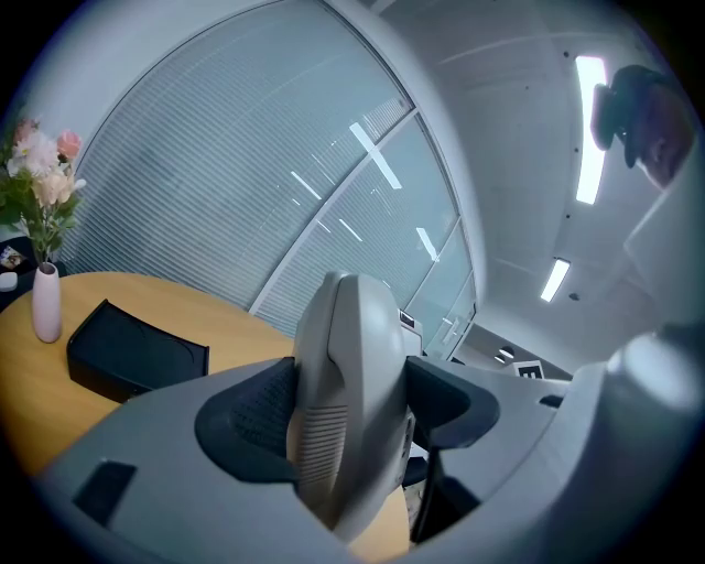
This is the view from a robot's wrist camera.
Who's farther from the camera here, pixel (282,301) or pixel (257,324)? Pixel (282,301)
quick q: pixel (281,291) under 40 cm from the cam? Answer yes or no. No
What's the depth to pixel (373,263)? 106.8 cm
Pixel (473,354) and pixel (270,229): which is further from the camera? Pixel (473,354)
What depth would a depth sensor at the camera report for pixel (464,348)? 435.3 cm
